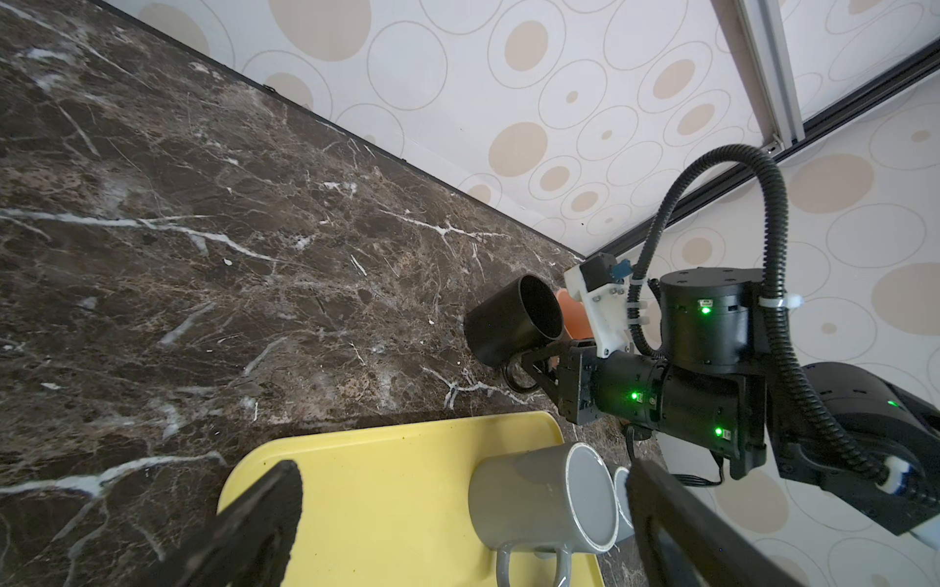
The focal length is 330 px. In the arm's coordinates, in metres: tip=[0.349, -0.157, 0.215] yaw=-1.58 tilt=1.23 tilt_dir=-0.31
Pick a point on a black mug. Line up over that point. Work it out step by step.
Black mug: at (508, 321)
Where the gripper would land: (264, 531)
Offset right in the image: about 0.173 m
Offset up in the image: about 0.187 m
Image right, in the arm's axes = (cos(yaw), sin(yaw)) = (cos(-1.58), sin(-1.58)) = (-0.009, -1.000)
Image up, in the arm's axes = (-sin(yaw), cos(yaw)) = (1.000, -0.009)
Move = offset right * image right + offset up * image up = 0.173 * (-0.009, -1.000) + 0.187 * (1.000, -0.009) = (0.185, -0.175) m
New position = tip + move = (0.349, -0.157) + (0.185, -0.175) = (0.534, -0.332) m
Distance to move = sqrt(0.185^2 + (-0.175)^2) = 0.255 m
Lined up already (within 0.02 m)? 0.255 >= 0.02, so no
